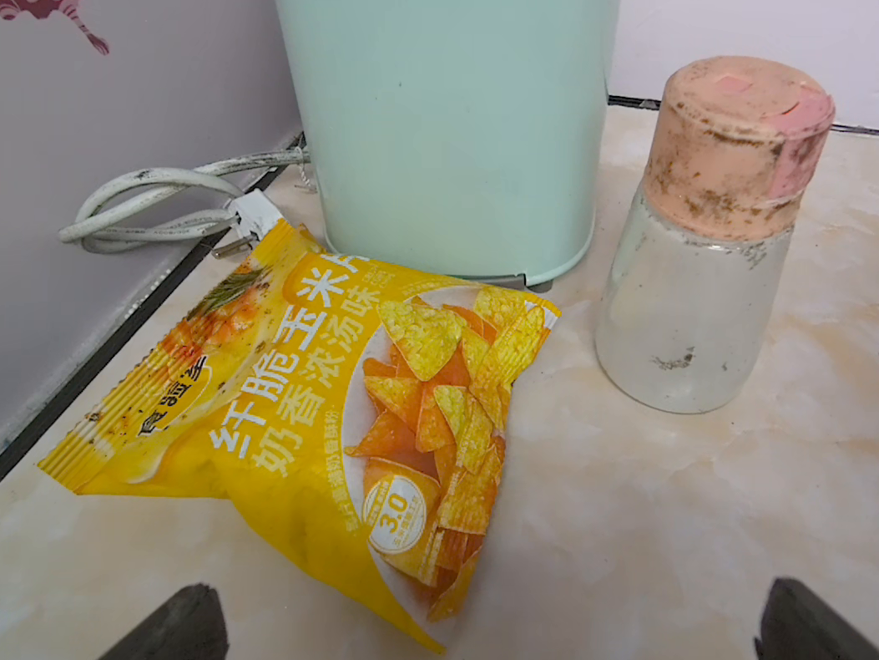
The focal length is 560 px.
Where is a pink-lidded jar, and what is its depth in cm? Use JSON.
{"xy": [745, 118], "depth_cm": 15.3}
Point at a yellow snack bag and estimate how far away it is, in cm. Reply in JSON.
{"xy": [316, 403], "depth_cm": 17.5}
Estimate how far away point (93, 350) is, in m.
0.291
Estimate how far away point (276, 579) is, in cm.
17.9
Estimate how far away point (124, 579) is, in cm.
17.9
